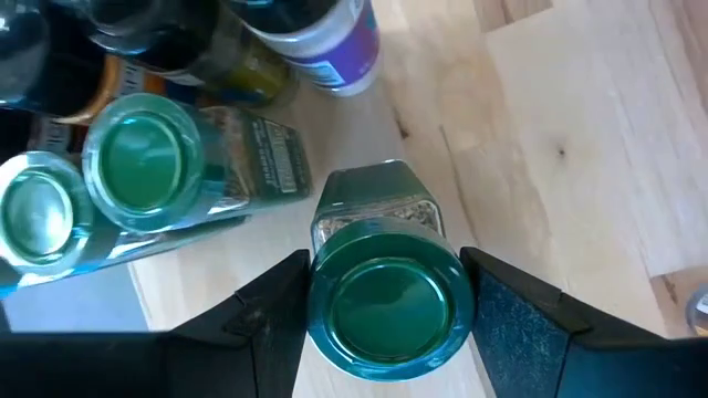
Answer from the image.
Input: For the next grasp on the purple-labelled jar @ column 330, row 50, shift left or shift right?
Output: left
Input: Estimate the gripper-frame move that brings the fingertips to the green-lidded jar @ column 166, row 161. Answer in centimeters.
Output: 6.9 left, 2.9 up, 1.2 forward
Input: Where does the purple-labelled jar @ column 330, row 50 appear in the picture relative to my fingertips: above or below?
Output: above
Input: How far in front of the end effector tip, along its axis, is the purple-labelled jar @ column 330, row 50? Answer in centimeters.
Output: 5.5
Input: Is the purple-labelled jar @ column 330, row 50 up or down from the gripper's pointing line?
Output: up
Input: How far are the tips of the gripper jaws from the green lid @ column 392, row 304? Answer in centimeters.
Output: 2.0
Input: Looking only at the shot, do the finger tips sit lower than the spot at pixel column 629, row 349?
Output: no
